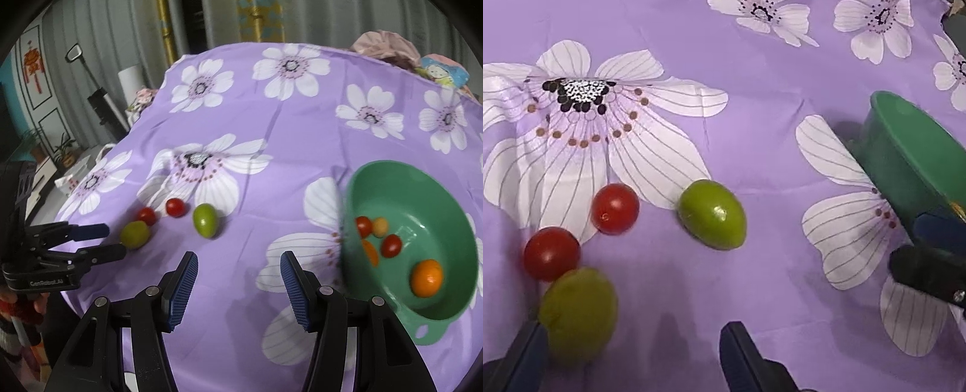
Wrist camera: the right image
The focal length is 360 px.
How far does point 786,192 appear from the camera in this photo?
28.4 cm

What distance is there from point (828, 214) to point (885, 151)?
0.08 meters

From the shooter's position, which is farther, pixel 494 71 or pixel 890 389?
pixel 494 71

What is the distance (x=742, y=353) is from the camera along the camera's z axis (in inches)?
3.81

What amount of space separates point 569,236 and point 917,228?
200 millimetres

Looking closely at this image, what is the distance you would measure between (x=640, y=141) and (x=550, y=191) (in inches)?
3.14

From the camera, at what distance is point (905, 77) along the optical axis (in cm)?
76.3

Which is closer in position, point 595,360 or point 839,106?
point 595,360

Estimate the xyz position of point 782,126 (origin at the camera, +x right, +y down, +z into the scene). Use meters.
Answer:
(0.053, -0.062, 0.317)

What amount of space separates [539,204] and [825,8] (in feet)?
2.45

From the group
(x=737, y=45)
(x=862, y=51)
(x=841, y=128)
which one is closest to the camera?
(x=841, y=128)

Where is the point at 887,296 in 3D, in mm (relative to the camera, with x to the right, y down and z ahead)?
(125, 69, 241)

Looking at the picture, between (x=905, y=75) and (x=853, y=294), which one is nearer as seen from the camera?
(x=853, y=294)

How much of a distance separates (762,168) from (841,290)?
0.11 m

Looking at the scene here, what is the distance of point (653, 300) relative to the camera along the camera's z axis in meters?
0.18

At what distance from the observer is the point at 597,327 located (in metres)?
0.13

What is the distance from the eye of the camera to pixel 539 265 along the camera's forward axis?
147 millimetres

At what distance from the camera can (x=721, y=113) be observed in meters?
0.29

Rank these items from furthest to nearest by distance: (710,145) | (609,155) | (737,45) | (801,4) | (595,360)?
(801,4), (737,45), (710,145), (609,155), (595,360)

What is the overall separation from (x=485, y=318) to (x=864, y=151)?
0.32m

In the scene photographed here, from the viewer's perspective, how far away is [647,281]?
18.6 centimetres

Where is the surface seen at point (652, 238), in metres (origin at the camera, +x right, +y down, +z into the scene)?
(-0.042, 0.025, 0.206)

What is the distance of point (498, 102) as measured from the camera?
190 millimetres
